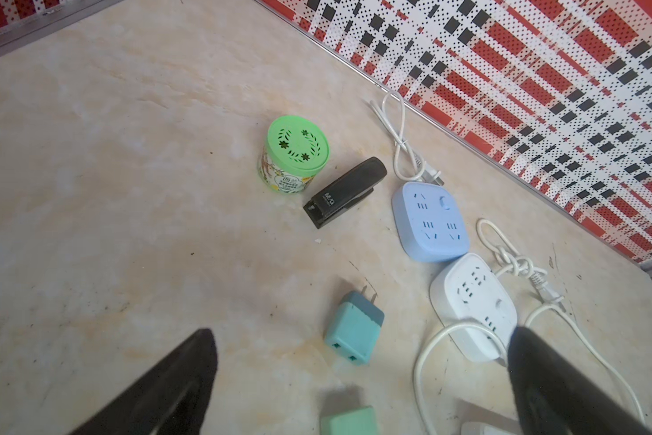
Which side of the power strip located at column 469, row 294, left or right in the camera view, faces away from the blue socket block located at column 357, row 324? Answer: right
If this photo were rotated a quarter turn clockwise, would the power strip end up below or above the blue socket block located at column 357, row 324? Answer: below
